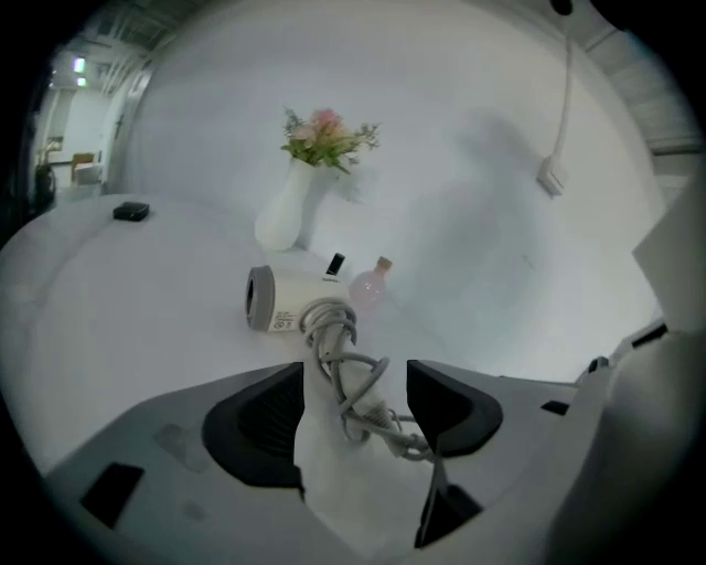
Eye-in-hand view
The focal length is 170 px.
### Could you estimate how far the dryer located at (280, 298) is from the camera? Use cm.
15.0 centimetres

### Could you estimate how far pixel (220, 245) is from the camera? Use cm.
26.0 centimetres

### Could you estimate how far pixel (429, 308) is from the camera? Use cm.
44.7 centimetres

### Could you estimate how far pixel (412, 240) is from the camera? Use cm.
40.5 centimetres

### Could you estimate how far pixel (260, 290) is from the camera? Use cm.
14.6 centimetres

### Could you estimate how far pixel (436, 200) is from the camera? Use cm.
36.5 centimetres

### distance from camera to pixel (419, 176)? Use cm.
35.5 centimetres

